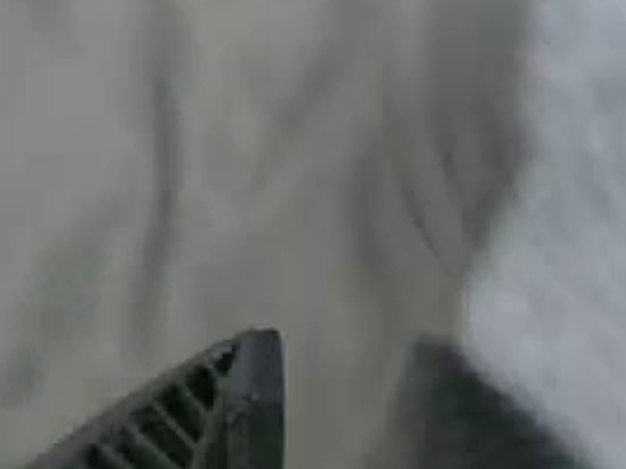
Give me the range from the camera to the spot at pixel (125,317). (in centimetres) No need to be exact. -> I'd say 21 cm.
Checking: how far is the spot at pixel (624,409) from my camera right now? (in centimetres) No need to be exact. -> It's roughly 23 cm from the lens.
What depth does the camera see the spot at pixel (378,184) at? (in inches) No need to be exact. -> Around 9 in.
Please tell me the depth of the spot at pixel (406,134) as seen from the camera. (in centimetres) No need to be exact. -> It's roughly 22 cm from the lens.
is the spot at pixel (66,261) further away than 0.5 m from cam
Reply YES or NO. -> NO.
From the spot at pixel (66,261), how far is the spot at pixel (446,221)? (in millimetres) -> They're about 78 mm apart.
